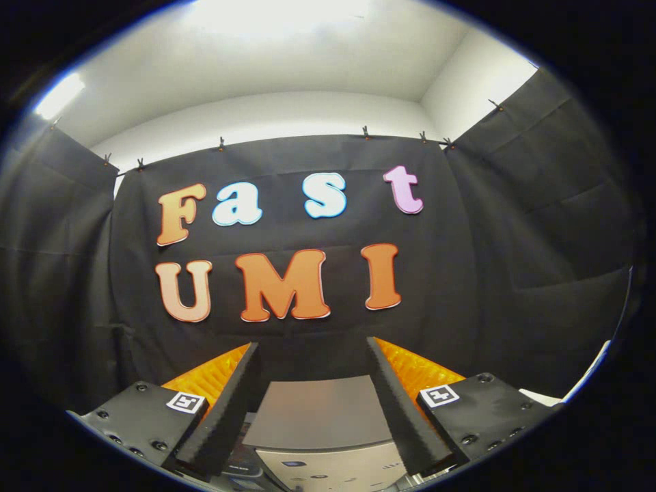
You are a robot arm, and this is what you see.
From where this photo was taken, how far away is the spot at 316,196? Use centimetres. It's roughly 104.5 centimetres from the lens.
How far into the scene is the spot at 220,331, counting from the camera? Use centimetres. Close to 86.1 centimetres.
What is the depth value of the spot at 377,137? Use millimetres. I'd say 1223 millimetres.
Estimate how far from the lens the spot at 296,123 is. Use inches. Its depth is about 68.2 inches.
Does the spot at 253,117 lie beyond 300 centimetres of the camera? No
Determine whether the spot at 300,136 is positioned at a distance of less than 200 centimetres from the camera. Yes
